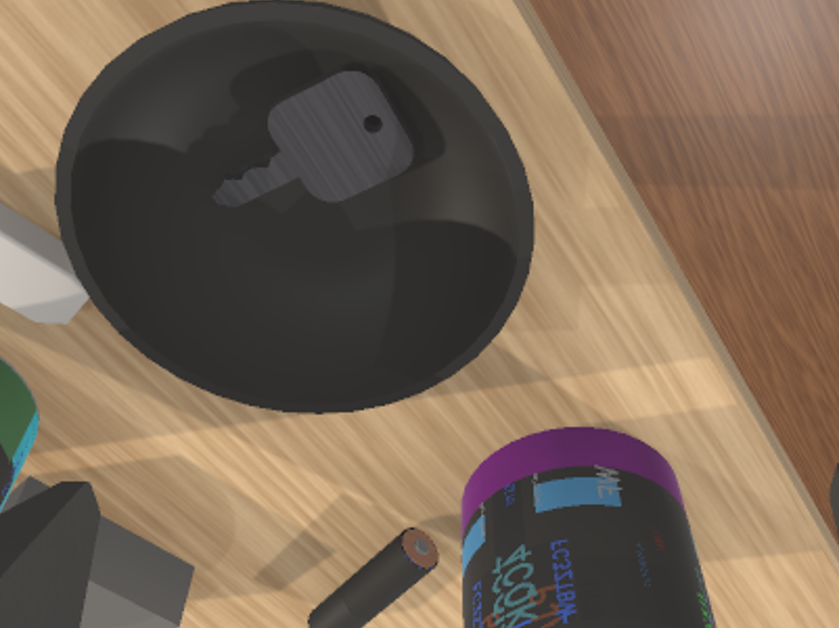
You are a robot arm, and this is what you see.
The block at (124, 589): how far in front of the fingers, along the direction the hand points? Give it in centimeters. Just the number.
9.2

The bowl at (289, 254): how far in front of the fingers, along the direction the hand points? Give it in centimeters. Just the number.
10.5

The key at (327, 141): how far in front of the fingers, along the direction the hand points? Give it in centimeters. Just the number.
9.8

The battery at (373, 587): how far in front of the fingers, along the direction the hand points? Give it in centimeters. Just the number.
9.8

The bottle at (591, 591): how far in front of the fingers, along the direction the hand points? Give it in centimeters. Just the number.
5.5

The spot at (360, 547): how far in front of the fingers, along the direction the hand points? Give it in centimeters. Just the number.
11.1

